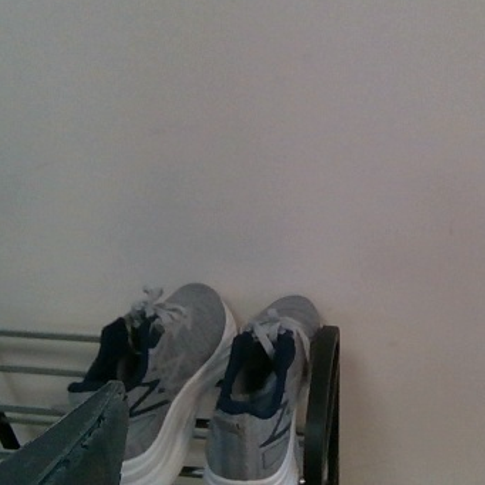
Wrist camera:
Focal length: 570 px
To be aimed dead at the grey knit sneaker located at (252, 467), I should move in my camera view down.
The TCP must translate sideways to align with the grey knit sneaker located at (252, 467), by 6.4 centimetres to the left.
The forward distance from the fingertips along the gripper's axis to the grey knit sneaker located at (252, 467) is 25.6 centimetres.
